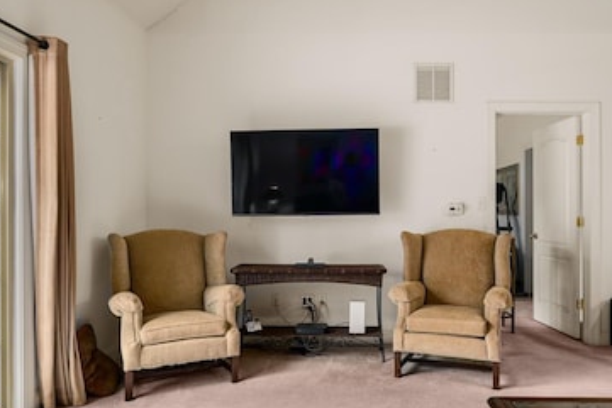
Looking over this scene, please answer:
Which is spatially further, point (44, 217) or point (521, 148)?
point (521, 148)

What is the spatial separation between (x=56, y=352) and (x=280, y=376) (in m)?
1.34

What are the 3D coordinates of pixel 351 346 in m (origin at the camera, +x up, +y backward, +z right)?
(-1.17, -3.65, 0.39)

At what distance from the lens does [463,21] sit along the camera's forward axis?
148 inches

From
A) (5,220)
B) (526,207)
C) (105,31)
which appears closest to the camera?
(5,220)

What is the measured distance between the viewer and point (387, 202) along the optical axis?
3.85m

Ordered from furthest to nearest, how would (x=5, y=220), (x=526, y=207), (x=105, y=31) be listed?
(x=526, y=207) > (x=105, y=31) > (x=5, y=220)

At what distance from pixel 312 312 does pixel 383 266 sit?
2.45ft

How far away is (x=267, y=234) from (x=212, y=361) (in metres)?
1.16

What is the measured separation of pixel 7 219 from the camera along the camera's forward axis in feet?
8.47

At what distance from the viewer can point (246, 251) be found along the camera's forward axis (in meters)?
3.97

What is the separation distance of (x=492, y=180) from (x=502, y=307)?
1.35m

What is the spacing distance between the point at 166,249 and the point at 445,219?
2.27 meters

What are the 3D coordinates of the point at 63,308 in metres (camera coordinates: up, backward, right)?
(-0.60, -2.67, -1.37)

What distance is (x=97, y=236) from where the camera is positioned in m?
3.26

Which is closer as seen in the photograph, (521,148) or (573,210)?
(573,210)

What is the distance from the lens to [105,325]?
11.0 ft

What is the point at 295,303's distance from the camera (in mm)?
3916

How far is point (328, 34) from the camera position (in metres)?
3.89

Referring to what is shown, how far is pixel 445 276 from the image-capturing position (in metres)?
3.32

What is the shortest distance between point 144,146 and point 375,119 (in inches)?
79.3

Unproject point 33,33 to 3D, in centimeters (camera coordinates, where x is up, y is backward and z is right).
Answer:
(97, -268, -153)
